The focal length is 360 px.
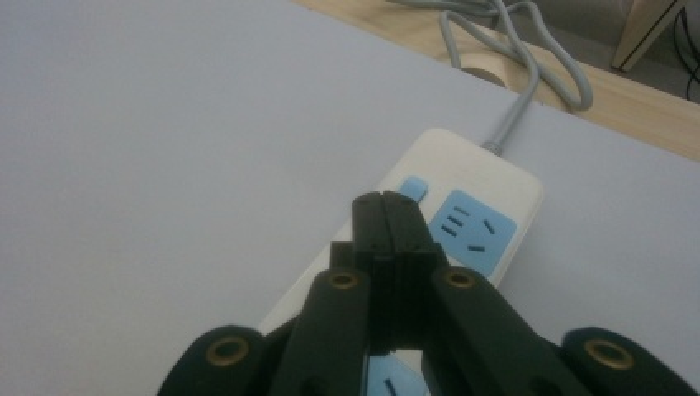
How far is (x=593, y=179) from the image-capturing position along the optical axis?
22.1 cm

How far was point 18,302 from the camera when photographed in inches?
6.69

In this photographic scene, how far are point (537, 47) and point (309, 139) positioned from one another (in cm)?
23.3

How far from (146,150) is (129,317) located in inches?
4.00

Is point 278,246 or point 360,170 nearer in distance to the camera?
point 278,246

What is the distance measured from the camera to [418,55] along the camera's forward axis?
27.5 centimetres

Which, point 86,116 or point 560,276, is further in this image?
point 86,116

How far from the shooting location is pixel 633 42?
4.150 ft

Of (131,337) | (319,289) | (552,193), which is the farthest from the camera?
(552,193)

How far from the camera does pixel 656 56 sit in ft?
4.618

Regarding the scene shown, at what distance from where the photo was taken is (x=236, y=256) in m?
0.186

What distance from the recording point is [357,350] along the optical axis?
54 mm

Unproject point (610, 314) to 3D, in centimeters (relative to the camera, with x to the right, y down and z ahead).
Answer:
(13.1, 5.8, 17.8)

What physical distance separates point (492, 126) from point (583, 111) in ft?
0.268

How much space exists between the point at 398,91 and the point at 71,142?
0.700 feet

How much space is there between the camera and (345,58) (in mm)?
270

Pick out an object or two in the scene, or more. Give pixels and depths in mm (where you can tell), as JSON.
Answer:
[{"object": "power strip", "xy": [510, 187], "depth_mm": 179}, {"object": "grey cable", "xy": [532, 78]}, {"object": "small blue button", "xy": [413, 188]}, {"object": "blue socket", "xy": [472, 230], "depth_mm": 165}]

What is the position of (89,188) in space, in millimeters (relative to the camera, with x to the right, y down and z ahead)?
(-148, -6, 204)
